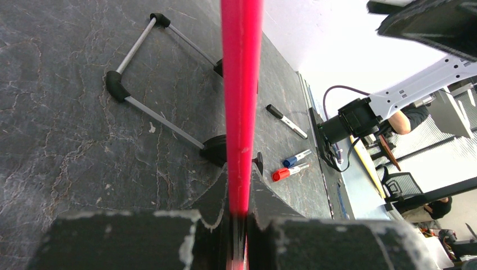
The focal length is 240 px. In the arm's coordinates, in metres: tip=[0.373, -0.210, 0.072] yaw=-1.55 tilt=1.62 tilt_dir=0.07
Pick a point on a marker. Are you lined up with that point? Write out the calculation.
Marker: at (272, 109)
Going straight down, the gripper lands at: (173, 205)
Gap right in the image: about 0.160 m
Gap up in the image: about 0.248 m
Image right, in the arm's axes = (cos(yaw), sin(yaw)) = (cos(-1.55), sin(-1.55)) = (0.021, -1.000)
Image up, in the arm's axes = (-sin(yaw), cos(yaw)) = (1.000, 0.021)
Move = gap right * image right + gap up * image up = 0.160 * (0.021, -1.000) + 0.248 * (1.000, 0.021) = (0.251, -0.155) m
New position = tip + move = (0.373, -0.210) + (0.251, -0.155) = (0.624, -0.365) m
Distance to move = sqrt(0.251^2 + (-0.155)^2) = 0.295 m
Lined up (within 0.02 m)? 0.295 >= 0.02, so no
